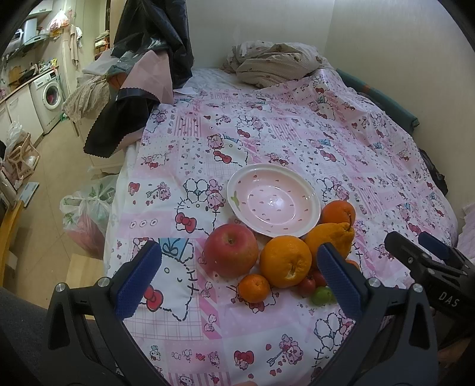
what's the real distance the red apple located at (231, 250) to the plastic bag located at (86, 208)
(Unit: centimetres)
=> 67.9
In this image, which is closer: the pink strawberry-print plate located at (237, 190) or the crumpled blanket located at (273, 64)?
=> pink strawberry-print plate
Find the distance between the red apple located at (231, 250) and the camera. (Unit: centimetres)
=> 23.5
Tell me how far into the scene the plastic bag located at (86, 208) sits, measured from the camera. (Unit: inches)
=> 21.5
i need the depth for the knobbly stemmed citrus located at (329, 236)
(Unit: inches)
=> 10.0
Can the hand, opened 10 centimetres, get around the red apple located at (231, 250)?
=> yes
